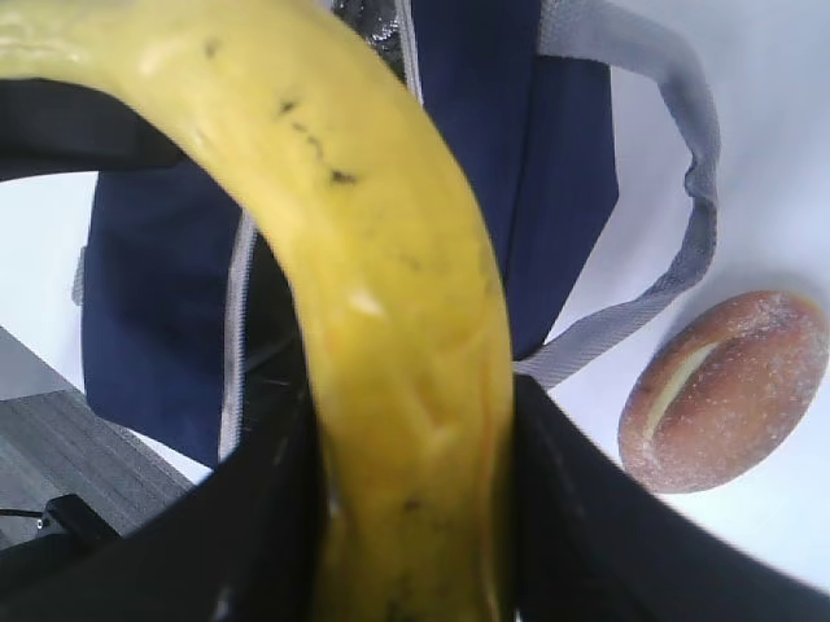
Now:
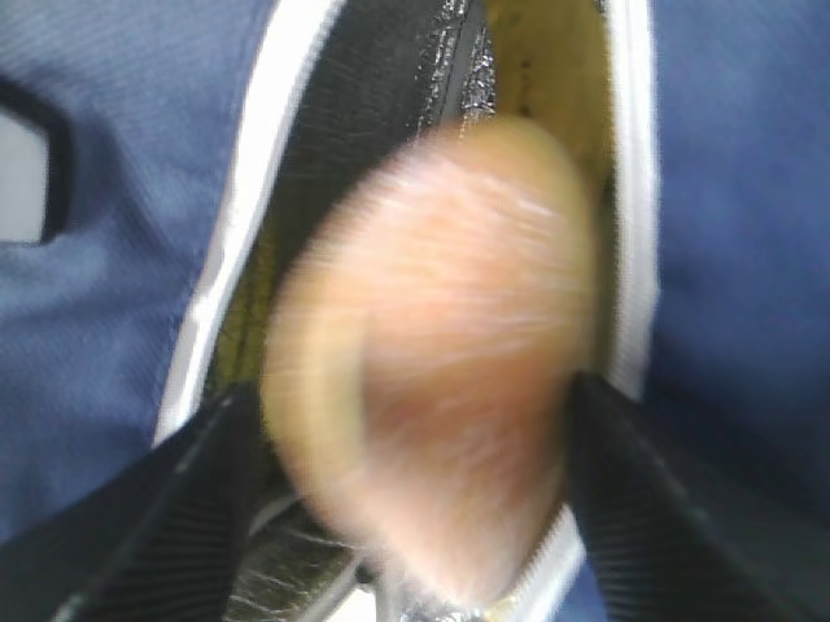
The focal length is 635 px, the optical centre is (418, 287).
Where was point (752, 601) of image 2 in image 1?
on the gripper
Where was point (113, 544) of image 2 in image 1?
on the gripper
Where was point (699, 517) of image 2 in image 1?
on the gripper
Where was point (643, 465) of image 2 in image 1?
on the gripper
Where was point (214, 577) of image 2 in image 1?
on the gripper
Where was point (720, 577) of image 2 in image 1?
on the gripper
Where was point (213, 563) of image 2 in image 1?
on the gripper
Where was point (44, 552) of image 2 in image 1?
on the gripper
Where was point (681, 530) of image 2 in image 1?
on the gripper
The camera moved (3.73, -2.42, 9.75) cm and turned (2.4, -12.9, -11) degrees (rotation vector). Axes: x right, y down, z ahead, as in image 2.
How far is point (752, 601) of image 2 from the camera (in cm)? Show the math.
In image 1: it moves with the camera, so can't triangulate
Depth by eye: about 5.9 cm
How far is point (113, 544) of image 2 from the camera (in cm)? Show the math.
In image 1: it moves with the camera, so can't triangulate
Depth by eye: about 6.9 cm
